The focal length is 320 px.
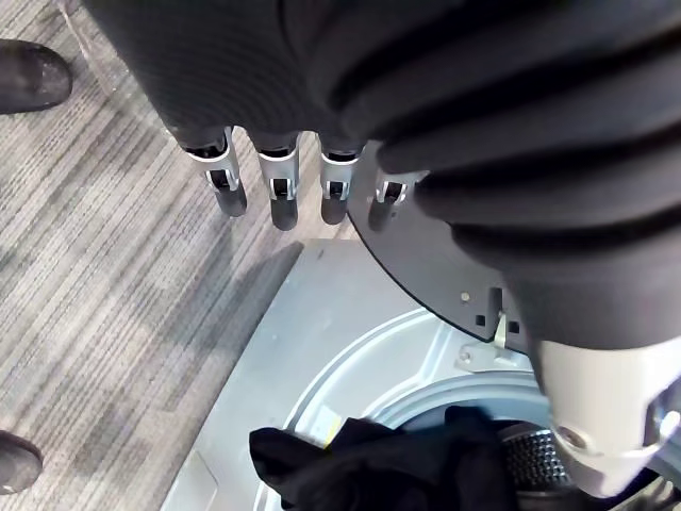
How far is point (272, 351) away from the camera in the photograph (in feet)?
1.584

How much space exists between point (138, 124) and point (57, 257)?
0.199 m

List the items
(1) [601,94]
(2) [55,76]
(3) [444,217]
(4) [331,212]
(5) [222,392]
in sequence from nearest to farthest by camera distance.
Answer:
(1) [601,94]
(3) [444,217]
(4) [331,212]
(2) [55,76]
(5) [222,392]

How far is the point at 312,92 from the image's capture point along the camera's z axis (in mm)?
62

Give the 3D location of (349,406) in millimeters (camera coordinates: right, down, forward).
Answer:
(1, 157, 362)

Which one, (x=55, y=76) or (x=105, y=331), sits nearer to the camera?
(x=55, y=76)

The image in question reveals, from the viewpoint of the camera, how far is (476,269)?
257mm

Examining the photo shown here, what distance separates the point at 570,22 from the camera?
0.036 metres

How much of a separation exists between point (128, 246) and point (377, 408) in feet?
1.277

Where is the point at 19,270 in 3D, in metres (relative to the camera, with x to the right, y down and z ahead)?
(-0.389, 0.005, 0.376)

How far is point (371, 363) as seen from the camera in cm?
36.9

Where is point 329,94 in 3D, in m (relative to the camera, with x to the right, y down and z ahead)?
(-0.004, -0.032, 0.060)

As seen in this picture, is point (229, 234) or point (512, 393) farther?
point (229, 234)

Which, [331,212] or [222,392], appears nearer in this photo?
[331,212]

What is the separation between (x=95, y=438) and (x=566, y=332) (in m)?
0.586

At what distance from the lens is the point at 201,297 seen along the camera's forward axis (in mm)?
508

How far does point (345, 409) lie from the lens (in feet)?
1.189

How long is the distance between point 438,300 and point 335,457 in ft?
0.567

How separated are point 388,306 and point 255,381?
0.236 metres

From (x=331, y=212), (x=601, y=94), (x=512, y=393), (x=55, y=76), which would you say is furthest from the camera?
(x=55, y=76)

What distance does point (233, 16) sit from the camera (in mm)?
49

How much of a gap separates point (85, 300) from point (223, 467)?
28.4cm

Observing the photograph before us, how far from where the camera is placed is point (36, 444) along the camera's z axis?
1.314 ft
